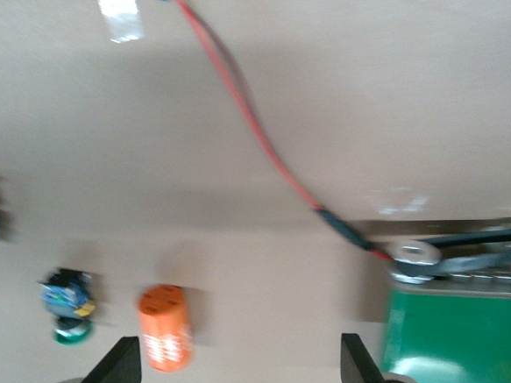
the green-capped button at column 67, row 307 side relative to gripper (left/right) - Left
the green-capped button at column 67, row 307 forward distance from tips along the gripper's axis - 17.5 cm
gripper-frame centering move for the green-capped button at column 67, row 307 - Left by 19.0 cm, then down by 4.8 cm
